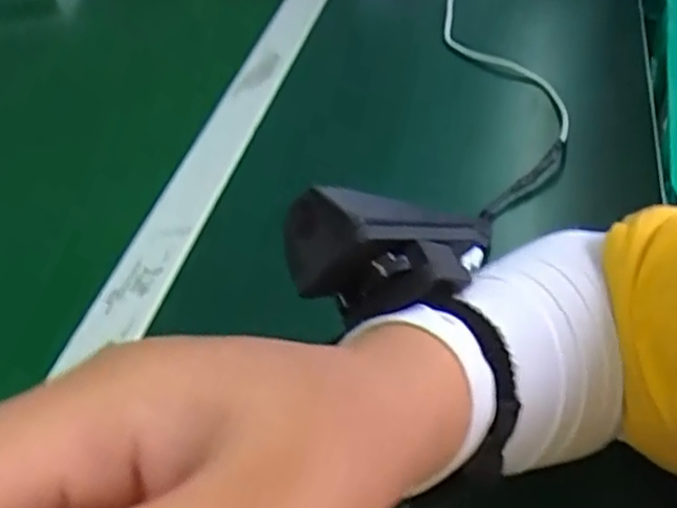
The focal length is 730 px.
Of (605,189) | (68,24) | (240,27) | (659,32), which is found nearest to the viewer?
(659,32)

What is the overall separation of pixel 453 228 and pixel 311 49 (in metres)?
0.657

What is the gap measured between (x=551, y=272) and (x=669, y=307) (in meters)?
0.046

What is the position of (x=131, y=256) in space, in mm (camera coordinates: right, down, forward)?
(-135, 1, 488)

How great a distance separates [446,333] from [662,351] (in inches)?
3.73

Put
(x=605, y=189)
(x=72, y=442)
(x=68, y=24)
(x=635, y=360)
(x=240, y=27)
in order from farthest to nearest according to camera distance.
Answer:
(x=240, y=27) > (x=68, y=24) > (x=605, y=189) > (x=635, y=360) > (x=72, y=442)

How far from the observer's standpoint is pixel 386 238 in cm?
21.6

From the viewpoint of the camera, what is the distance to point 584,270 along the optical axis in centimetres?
28.5

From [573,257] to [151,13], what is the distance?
58.52 inches

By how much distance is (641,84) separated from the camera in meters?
0.753

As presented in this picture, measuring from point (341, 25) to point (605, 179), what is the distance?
1.185ft

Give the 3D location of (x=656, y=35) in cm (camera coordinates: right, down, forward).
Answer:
(33.6, -23.1, 74.0)

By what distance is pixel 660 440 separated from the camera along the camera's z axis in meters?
0.278

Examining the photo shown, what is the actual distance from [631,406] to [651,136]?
65.5 cm

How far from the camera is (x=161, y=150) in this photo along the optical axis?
155.7 centimetres

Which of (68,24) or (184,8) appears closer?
(68,24)

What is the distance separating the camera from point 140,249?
1.606 ft

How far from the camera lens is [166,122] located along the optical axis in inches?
60.35

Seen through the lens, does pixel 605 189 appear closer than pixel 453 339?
No

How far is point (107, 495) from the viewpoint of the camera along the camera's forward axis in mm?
132

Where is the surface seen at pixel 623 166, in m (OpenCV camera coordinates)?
(0.342, -0.106, 0.853)

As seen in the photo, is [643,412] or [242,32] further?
[242,32]

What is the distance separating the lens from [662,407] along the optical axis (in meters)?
0.262
